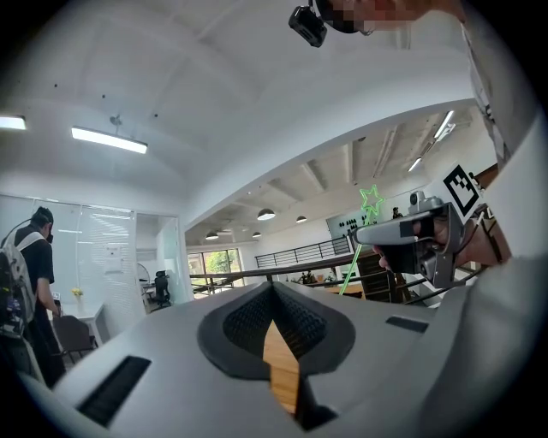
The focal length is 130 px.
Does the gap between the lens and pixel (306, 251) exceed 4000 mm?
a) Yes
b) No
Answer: a) Yes
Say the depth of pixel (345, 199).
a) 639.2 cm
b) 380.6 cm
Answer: a) 639.2 cm
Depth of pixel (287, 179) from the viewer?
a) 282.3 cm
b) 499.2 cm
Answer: b) 499.2 cm
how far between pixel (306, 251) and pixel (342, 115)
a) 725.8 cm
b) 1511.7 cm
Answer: a) 725.8 cm
